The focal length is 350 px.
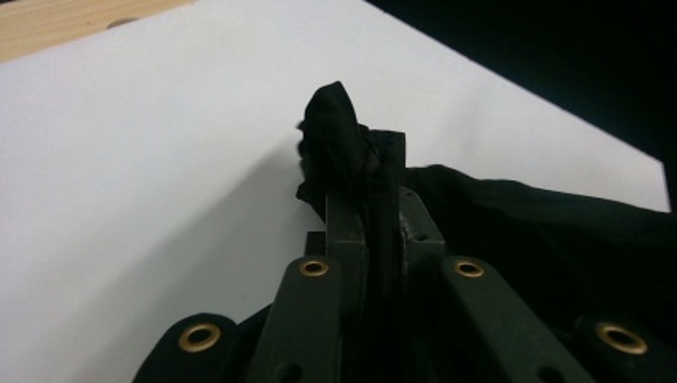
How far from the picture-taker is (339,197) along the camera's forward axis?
0.327ft

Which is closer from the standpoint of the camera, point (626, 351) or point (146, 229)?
point (626, 351)

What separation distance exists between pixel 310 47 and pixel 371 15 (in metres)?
0.136

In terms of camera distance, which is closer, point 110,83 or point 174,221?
point 174,221

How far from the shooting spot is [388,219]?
0.086 metres

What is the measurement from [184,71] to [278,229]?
0.162 metres

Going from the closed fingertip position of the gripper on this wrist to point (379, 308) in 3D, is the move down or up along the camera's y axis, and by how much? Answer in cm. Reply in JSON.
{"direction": "down", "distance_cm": 2.0}

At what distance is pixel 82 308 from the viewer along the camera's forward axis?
0.158 metres

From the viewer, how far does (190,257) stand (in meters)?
0.186

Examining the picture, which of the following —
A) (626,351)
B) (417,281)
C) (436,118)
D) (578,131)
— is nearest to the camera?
(626,351)

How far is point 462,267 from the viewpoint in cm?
7.4

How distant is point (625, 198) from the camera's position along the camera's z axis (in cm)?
33.5

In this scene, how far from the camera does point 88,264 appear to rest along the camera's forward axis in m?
0.171

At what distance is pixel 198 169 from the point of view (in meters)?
0.223

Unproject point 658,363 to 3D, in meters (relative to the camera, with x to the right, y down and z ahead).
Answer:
(0.047, 0.025, 0.051)

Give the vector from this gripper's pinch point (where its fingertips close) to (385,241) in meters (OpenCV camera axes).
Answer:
(0.001, 0.006, -0.029)

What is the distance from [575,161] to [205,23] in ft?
1.295

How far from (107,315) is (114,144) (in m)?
0.110

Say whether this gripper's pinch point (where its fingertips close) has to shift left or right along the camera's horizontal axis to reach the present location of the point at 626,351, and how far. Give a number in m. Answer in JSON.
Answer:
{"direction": "right", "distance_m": 0.034}

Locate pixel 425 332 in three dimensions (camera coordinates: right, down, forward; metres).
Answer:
(0.019, 0.031, 0.075)

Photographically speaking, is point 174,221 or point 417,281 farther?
point 174,221

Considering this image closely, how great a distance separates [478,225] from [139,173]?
212mm

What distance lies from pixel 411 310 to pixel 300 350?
0.112 feet

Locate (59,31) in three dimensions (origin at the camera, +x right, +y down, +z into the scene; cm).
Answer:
(-23.6, -13.6, 29.2)

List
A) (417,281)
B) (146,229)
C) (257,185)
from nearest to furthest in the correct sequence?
1. (417,281)
2. (146,229)
3. (257,185)

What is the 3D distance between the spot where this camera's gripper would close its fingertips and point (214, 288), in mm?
110

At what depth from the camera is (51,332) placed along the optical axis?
150 millimetres
